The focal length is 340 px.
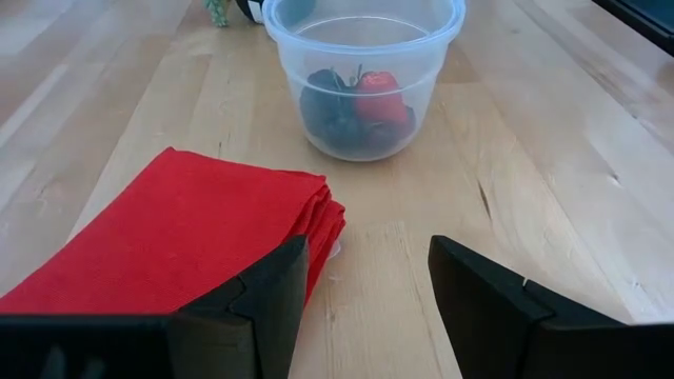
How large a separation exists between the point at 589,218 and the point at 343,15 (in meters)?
0.200

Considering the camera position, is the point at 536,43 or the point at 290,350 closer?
the point at 290,350

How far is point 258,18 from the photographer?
0.348m

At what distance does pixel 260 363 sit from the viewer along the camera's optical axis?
63 millimetres

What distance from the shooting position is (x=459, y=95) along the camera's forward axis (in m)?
0.276

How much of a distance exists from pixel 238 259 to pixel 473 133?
0.616 feet

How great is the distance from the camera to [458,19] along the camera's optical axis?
17.2cm

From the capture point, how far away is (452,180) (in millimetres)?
215

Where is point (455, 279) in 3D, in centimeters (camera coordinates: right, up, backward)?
(2.9, -2.2, -8.6)

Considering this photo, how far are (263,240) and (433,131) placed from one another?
6.25 inches

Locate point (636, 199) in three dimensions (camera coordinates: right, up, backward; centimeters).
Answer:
(17.9, -0.4, -20.3)

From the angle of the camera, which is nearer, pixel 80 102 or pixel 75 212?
pixel 75 212

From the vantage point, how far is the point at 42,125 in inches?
9.92

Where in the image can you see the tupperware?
(362, 78)

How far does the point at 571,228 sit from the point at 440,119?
0.114 m

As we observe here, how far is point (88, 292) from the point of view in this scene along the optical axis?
13.7 cm

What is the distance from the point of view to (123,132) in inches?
9.73
